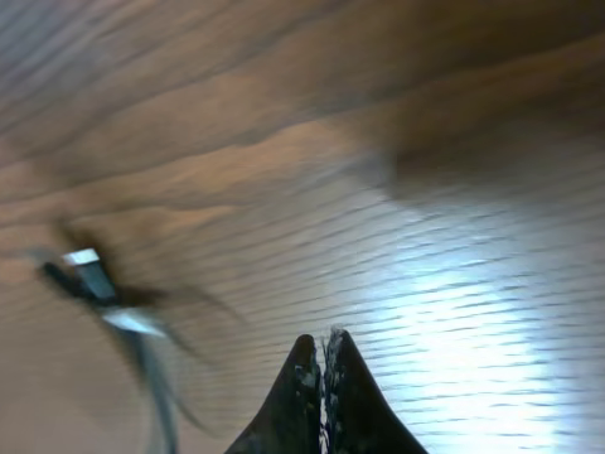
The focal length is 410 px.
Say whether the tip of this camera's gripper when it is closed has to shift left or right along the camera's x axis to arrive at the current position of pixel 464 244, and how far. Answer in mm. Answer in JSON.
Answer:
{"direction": "right", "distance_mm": 48}

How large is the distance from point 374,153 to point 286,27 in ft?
0.157

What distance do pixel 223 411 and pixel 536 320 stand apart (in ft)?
0.471

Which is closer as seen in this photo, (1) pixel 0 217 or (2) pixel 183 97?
(2) pixel 183 97

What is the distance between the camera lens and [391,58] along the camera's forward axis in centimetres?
11.7

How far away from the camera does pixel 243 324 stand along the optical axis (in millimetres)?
172

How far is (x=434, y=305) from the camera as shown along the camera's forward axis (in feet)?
0.444

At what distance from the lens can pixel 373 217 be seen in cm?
13.4

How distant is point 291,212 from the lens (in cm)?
14.7

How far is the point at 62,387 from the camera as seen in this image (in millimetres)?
248

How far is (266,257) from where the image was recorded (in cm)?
15.7

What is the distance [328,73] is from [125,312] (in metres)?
0.150

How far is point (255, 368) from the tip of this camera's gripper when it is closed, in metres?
0.090

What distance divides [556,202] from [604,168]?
0.046 feet

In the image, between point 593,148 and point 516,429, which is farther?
point 516,429

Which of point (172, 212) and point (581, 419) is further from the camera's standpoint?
point (172, 212)

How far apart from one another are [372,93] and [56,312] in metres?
0.206

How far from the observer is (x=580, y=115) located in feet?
0.337

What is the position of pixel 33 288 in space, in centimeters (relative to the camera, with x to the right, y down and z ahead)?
(-14.8, 3.4, 22.8)

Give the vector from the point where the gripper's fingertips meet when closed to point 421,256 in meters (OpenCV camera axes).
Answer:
(0.036, -0.025, 0.037)

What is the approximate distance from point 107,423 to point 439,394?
0.196 meters

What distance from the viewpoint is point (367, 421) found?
6.2cm

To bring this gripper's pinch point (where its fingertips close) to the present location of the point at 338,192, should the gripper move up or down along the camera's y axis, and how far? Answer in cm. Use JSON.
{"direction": "up", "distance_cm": 4.6}

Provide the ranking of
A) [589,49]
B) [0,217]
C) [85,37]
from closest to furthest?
[589,49], [85,37], [0,217]

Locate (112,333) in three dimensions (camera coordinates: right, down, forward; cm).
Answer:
(-9.7, 5.5, 21.1)

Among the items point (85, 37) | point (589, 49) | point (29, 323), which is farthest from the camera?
point (29, 323)

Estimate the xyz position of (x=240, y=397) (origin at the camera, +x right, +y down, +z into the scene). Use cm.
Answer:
(-2.8, 7.8, 18.7)
